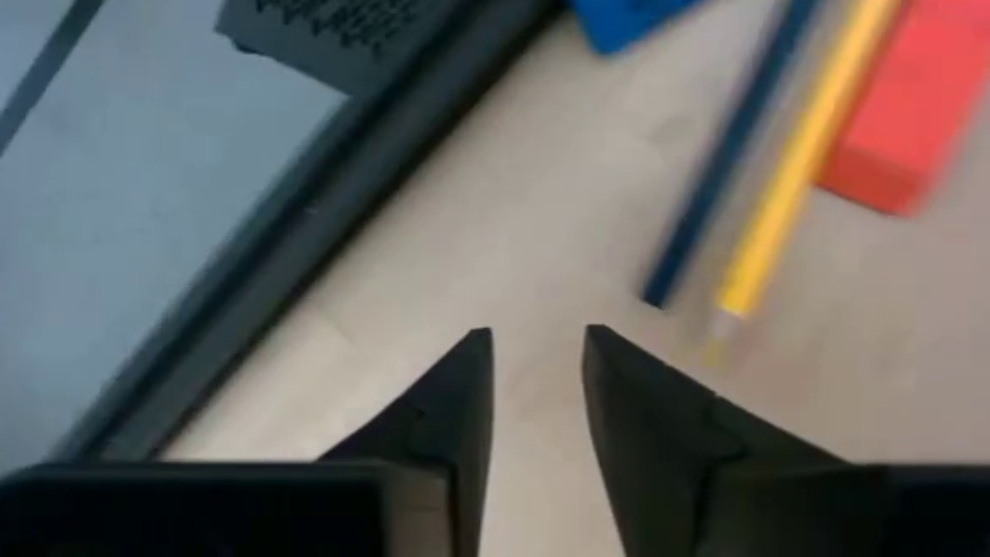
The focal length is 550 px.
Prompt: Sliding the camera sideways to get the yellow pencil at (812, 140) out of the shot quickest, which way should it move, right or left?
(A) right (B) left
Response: B

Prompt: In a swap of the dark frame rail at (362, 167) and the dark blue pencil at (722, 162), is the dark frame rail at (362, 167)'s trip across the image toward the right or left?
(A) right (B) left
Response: A

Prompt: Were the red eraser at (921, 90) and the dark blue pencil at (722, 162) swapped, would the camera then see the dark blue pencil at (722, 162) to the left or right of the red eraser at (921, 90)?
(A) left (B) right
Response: B

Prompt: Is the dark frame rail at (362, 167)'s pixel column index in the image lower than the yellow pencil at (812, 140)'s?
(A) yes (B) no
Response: A

